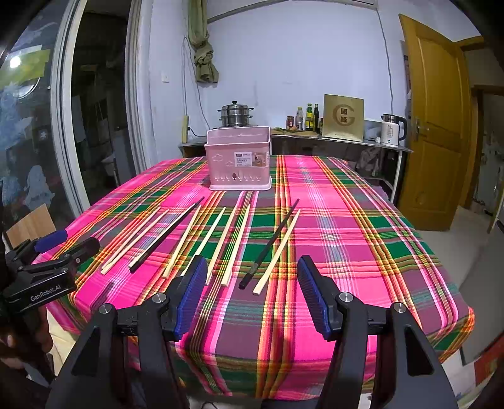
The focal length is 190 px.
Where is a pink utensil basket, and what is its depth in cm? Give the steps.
Location: (237, 152)
Endpoints: (207, 159), (269, 158)
Size in the image = sqrt((269 - 207)**2 + (159 - 158)**2) = 62 px
Real size ~ 13.9 cm
Depth = focal length * real size / size in the image = 190 * 13.9 / 62 = 42.6 cm
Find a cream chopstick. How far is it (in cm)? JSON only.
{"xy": [263, 280], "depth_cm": 20.2}
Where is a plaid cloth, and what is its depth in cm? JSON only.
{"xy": [247, 344], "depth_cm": 13.9}
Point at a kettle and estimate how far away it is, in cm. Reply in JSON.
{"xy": [391, 138], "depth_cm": 102.4}
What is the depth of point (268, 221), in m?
0.314
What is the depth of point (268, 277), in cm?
20.9
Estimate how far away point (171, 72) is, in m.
1.152
